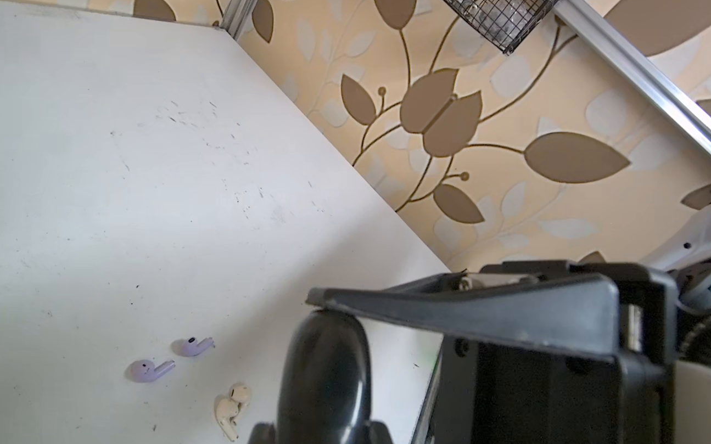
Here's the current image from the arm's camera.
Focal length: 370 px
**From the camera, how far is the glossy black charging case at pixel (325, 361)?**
Approximately 7.7 centimeters.

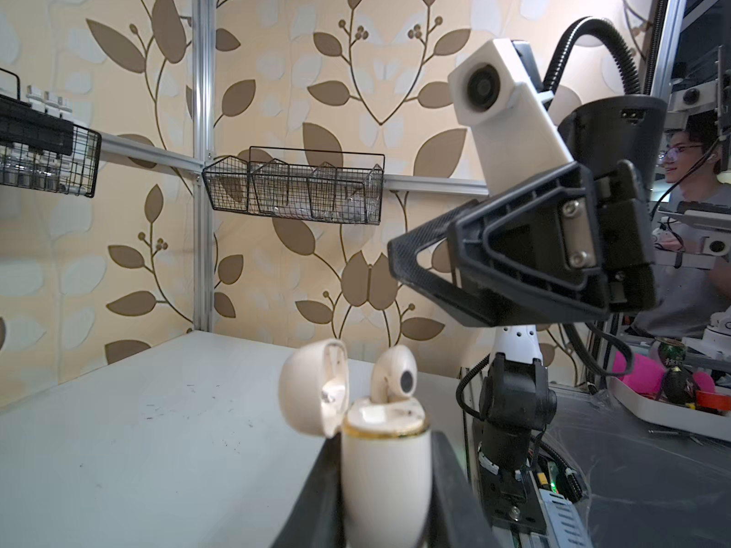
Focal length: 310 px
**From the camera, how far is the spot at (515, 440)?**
Approximately 38.0 centimeters.

